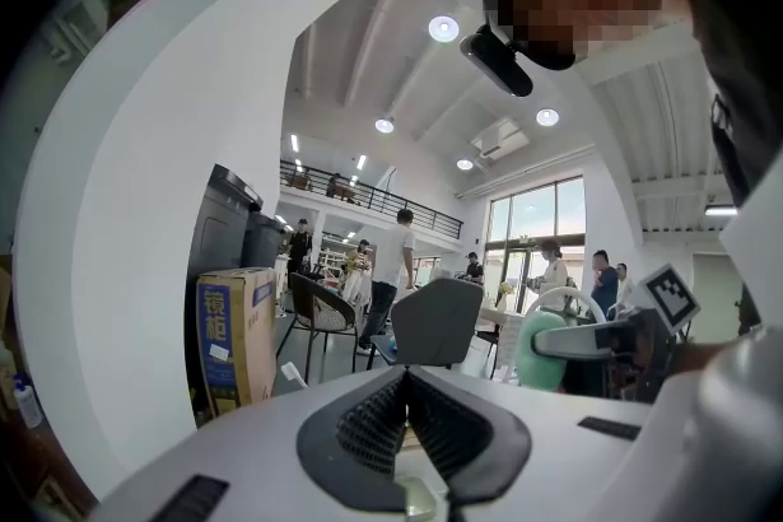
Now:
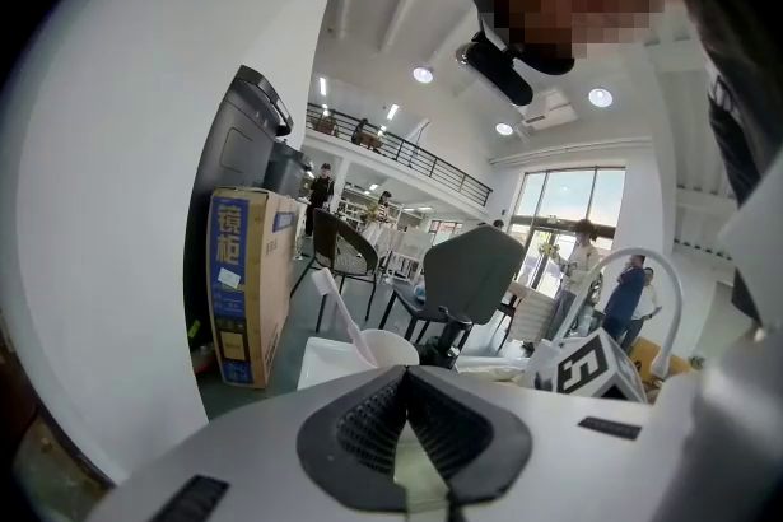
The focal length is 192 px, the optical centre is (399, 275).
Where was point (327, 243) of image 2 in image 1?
[306, 306]
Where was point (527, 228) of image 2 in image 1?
[502, 252]
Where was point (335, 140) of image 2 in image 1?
[310, 195]
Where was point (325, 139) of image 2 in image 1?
[300, 194]
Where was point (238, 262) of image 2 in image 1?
[226, 339]
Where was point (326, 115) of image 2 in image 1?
[300, 171]
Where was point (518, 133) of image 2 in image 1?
[478, 165]
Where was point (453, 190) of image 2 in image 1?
[427, 228]
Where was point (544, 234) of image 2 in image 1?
[519, 255]
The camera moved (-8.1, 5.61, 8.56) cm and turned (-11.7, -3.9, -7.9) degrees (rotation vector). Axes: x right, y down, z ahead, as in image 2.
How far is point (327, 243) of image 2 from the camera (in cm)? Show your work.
Match in image 1: (306, 306)
Lens distortion: small
With the camera's turn undone = (306, 306) rotated by (11.7, 3.9, 7.9) degrees = (321, 255)
Shift in y = 255 - 243 = 12 px
Pixels from centre = 255 - 275 = -20 px
Depth = (focal length * move down - pixels from centre * move ahead) / shift = (192 * 5.61 - (-20) * 8.56) / 12 = (1077.12 - (-171.2)) / 12 = 1248.32 / 12 = 104.0 cm
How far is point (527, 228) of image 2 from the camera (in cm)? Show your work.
Match in image 1: (502, 252)
Lens distortion: too large to triangulate
Depth by eye ≈ 459.5 cm
